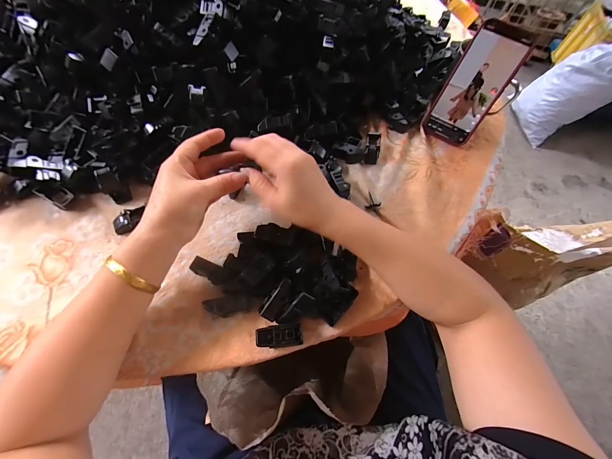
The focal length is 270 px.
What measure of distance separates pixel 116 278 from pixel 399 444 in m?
0.360

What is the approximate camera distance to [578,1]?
113.6cm

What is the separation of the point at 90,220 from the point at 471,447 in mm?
463

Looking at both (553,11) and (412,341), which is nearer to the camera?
(412,341)

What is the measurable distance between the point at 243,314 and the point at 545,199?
1319 millimetres

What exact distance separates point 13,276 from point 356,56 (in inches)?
20.29

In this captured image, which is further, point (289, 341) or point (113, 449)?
point (113, 449)

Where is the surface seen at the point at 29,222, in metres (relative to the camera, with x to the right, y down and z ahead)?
(-0.339, -0.009, 0.334)

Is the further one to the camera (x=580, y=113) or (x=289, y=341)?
(x=580, y=113)

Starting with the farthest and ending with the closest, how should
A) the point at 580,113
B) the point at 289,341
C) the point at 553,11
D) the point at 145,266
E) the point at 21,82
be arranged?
the point at 553,11, the point at 580,113, the point at 21,82, the point at 289,341, the point at 145,266

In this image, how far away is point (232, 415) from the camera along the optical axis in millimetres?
449

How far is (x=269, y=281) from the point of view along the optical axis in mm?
308

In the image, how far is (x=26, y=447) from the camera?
0.208 m

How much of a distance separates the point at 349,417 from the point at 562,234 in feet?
2.129

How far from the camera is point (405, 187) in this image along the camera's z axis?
1.311ft

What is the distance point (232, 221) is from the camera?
0.360 meters

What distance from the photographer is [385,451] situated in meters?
0.333

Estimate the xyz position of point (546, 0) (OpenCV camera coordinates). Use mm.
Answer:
(1063, -1014, 1212)

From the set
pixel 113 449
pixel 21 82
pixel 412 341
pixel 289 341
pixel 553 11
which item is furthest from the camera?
pixel 553 11

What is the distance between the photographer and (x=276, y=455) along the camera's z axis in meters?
0.310

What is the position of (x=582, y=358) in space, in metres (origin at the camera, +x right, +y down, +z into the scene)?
(1.075, 0.503, 1.067)

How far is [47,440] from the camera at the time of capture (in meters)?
0.215

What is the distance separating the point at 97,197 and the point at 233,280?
0.722ft
